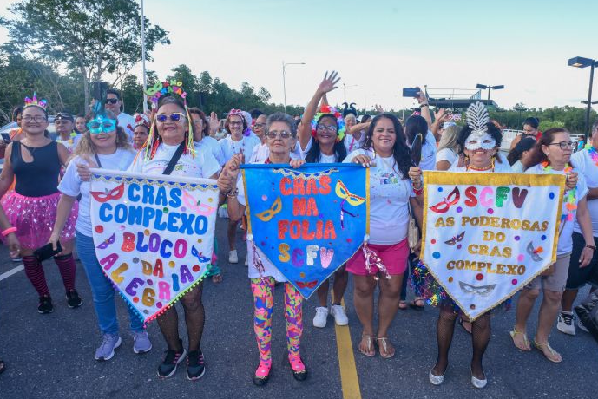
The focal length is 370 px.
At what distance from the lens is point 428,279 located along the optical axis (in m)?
2.98

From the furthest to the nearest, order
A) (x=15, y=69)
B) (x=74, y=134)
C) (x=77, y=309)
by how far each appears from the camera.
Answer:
(x=15, y=69) → (x=74, y=134) → (x=77, y=309)

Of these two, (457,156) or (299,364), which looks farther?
(457,156)

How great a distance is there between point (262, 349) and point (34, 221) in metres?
2.97

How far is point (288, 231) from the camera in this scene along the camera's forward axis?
295 centimetres

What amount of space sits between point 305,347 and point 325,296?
0.65m

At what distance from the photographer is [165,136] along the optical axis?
2970 millimetres

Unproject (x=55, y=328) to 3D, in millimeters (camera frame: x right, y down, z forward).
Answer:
(-2424, 1287, 3820)

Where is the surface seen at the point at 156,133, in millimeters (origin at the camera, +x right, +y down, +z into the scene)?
(-1186, -557, 3119)

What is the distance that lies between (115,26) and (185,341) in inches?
1056

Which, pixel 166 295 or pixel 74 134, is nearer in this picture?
pixel 166 295

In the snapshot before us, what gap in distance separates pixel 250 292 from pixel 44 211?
8.11 feet

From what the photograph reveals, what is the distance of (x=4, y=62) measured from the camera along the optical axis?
2152 centimetres

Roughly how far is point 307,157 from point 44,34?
26.1 metres

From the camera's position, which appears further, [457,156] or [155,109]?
[457,156]

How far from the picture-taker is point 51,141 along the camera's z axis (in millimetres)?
4192

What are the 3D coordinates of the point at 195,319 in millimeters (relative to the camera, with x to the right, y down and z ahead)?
(-818, 956, 2993)

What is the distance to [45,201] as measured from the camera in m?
4.22

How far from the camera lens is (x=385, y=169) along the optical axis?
3147mm

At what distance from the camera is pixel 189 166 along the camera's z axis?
9.78 feet

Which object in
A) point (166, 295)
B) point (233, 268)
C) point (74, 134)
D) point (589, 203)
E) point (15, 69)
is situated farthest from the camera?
point (15, 69)

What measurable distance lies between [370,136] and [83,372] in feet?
10.3

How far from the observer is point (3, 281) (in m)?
4.98
